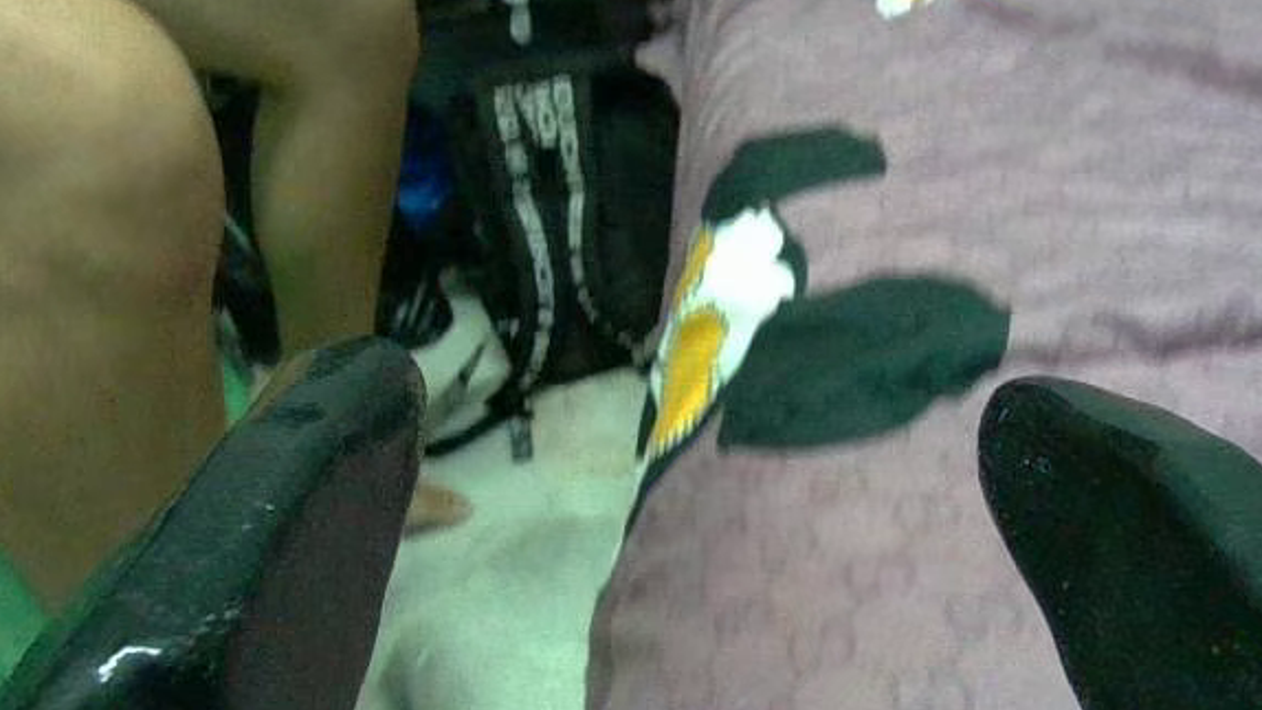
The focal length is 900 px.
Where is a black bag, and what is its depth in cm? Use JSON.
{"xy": [566, 139], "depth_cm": 97.3}
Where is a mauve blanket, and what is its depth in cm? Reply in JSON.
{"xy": [1109, 124], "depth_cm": 39.4}
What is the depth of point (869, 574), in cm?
20.4
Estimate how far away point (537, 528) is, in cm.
87.0
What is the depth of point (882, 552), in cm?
20.8
